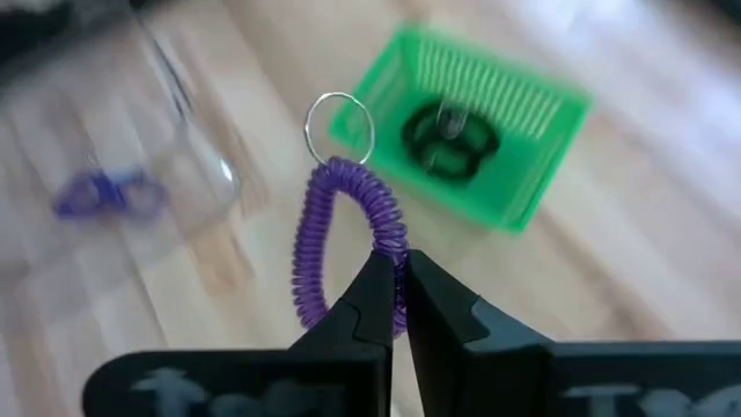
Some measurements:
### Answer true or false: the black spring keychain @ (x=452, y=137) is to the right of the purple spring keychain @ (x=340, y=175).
true

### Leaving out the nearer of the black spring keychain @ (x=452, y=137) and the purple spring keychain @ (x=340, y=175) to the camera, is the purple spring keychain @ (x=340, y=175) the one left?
no

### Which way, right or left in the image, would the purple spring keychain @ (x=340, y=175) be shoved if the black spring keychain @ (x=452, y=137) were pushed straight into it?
left

